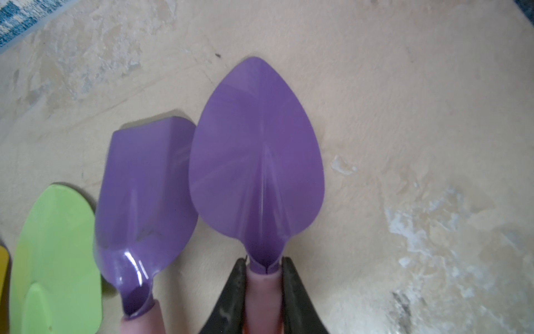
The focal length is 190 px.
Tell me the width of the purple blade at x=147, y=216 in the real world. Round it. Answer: 6cm
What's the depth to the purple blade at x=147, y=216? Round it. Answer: The depth is 10cm.
